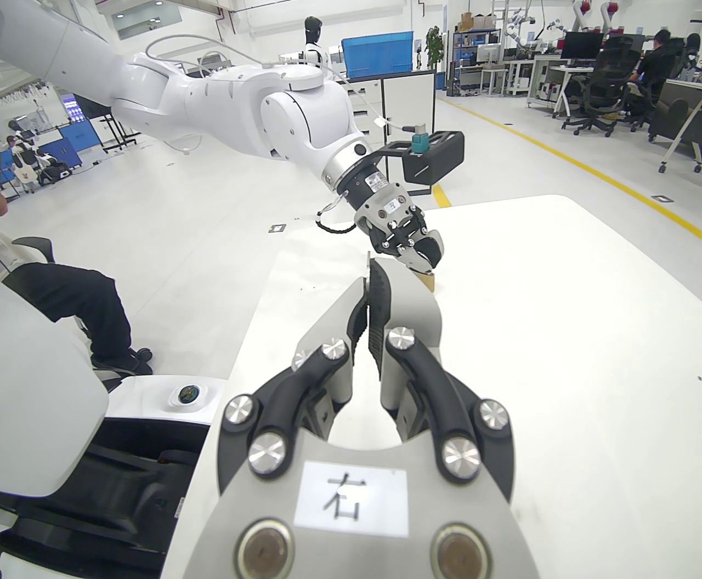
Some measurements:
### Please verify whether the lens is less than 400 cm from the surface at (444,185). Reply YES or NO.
YES

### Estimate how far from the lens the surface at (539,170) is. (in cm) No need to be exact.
229 cm

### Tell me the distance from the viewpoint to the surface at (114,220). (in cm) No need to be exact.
252 cm

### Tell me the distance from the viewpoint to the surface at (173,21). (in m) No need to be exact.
4.42 m

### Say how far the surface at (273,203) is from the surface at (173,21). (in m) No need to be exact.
5.36 m

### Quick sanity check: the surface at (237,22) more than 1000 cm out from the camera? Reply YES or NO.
NO

